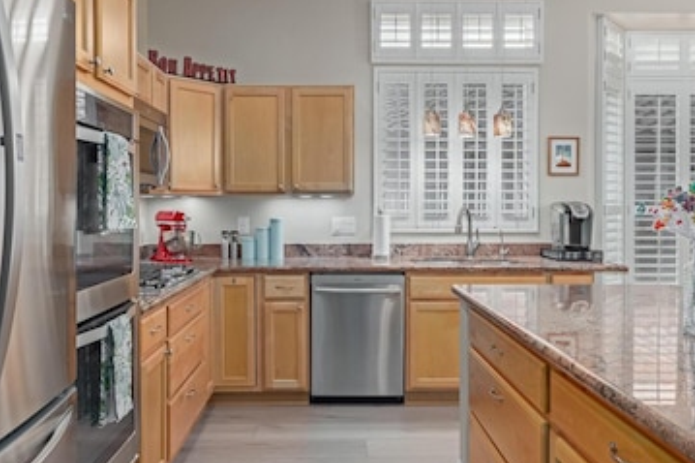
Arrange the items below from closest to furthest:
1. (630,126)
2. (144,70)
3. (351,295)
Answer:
(144,70)
(351,295)
(630,126)

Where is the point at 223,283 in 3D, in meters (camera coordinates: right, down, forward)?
(-0.80, 0.33, 3.84)

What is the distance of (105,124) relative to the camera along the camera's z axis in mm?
1895

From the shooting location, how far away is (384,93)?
176 inches

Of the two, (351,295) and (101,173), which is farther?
(351,295)

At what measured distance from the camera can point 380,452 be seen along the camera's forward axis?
316 cm

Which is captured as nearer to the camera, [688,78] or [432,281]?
[432,281]

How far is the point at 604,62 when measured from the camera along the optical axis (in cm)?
452

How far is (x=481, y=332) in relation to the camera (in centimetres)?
237

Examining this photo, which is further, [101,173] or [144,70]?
[144,70]

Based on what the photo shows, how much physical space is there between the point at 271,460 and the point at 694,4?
14.4 feet

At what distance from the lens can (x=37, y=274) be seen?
4.08 ft

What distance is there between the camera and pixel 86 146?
1.76 meters

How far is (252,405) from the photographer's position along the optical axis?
3.91 m

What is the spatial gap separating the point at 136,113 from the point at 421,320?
7.52 ft

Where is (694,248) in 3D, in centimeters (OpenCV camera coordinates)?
(94, 4, 163)

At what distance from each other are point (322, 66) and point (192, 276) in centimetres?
206

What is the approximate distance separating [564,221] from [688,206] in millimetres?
2687

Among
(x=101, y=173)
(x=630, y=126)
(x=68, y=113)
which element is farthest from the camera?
(x=630, y=126)

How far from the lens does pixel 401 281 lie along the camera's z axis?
3.88m

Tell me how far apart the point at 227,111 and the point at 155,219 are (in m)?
0.92

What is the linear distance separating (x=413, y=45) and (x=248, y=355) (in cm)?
254

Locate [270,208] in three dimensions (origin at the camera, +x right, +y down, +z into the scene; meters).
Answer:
(-0.59, -0.18, 4.50)
